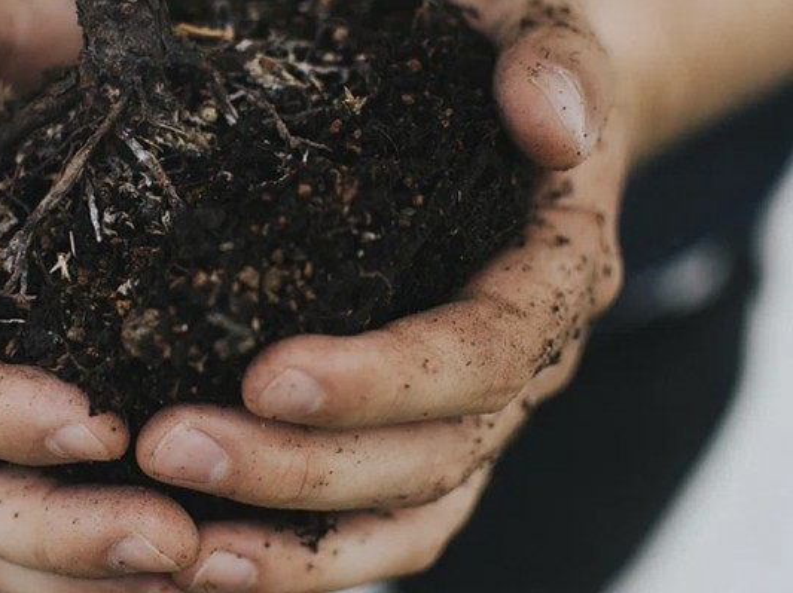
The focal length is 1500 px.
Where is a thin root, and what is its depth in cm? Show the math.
Position in the image: (57, 198)
Edge pixels: (5, 287), (124, 95)
Apparent size = sqrt((124 - 5)**2 + (287 - 95)**2) = 226 px
Actual size ~ 4.4 cm
Distance from the camera = focal length * actual size / apparent size = 1500 * 4.4 / 226 = 29.2 cm
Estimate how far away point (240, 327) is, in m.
0.263
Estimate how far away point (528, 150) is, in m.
0.306
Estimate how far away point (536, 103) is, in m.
0.300
